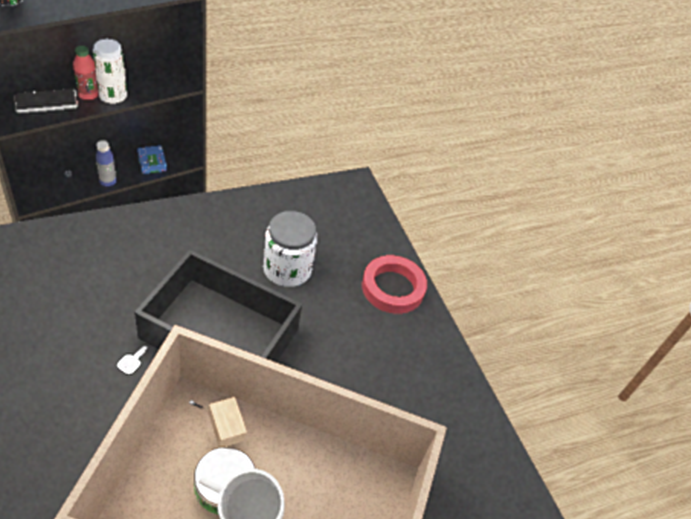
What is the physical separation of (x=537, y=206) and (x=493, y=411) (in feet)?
5.616

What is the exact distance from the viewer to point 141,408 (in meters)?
0.962

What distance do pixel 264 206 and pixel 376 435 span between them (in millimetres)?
516

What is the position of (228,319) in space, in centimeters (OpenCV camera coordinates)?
(-19.1, 9.8, 117.8)

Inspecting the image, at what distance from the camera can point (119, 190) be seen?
2.088m

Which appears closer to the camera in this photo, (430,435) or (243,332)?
(430,435)

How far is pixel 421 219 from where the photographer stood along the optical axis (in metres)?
2.600

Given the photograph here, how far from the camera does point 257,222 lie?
1331mm

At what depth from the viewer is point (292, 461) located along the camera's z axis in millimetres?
1036

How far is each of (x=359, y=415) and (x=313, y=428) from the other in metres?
0.100

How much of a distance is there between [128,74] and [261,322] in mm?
1110

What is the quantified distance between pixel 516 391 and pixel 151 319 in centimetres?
139.8

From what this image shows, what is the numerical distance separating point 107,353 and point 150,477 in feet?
0.715

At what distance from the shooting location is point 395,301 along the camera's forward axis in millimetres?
1227

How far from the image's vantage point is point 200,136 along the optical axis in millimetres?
2131

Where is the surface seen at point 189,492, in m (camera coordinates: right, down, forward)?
(-0.213, 0.318, 0.985)

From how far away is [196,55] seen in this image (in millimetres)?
1948

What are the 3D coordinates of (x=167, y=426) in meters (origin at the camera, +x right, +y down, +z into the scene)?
(-0.258, 0.242, 1.042)

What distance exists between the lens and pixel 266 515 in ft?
3.093
